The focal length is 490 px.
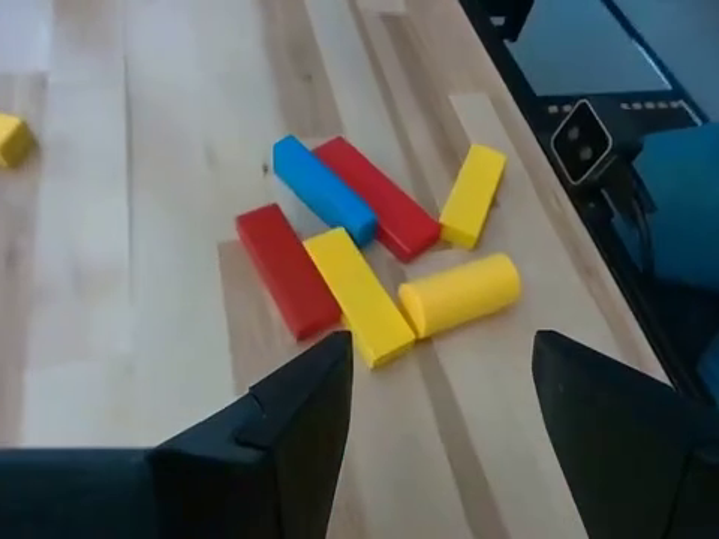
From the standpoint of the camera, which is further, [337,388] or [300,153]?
[300,153]

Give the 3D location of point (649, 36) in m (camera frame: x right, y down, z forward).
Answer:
(1.208, -0.972, 1.928)

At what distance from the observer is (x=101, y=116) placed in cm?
30.8

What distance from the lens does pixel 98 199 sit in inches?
10.86

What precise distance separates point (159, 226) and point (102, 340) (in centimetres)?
6.8

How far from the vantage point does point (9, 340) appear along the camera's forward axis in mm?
231

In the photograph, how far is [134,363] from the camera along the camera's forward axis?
0.232 m

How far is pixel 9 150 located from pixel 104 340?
12.5 centimetres

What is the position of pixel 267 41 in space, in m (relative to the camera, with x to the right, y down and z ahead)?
(-0.068, -0.170, 0.367)

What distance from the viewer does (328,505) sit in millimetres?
86

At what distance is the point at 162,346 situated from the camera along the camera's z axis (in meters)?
0.237

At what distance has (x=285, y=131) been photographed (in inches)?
12.63

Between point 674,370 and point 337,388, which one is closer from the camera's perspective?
point 337,388

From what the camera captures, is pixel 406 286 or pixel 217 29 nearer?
pixel 406 286

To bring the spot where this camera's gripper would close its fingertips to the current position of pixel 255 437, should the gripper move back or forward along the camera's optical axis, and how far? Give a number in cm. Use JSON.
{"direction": "back", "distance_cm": 4.6}

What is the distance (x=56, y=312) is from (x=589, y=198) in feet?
1.037

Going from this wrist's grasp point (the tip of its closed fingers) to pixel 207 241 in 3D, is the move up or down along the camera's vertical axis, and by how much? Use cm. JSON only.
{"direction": "up", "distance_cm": 3.5}

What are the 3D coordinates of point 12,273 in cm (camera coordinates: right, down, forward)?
(-16.8, 0.2, 24.8)

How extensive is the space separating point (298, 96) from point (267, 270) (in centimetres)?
14.9

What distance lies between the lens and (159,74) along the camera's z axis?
0.333m

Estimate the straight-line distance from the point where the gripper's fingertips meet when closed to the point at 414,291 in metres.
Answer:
0.131

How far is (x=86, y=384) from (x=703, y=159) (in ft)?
2.427

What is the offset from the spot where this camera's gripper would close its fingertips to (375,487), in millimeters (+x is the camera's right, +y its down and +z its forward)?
(-11, 77, 107)

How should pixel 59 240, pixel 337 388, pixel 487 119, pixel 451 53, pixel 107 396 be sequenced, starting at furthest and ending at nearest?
pixel 451 53 → pixel 487 119 → pixel 59 240 → pixel 107 396 → pixel 337 388

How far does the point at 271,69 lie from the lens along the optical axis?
0.350m

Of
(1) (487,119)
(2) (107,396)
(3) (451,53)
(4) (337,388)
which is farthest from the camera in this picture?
(3) (451,53)

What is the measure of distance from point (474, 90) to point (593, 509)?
345 millimetres
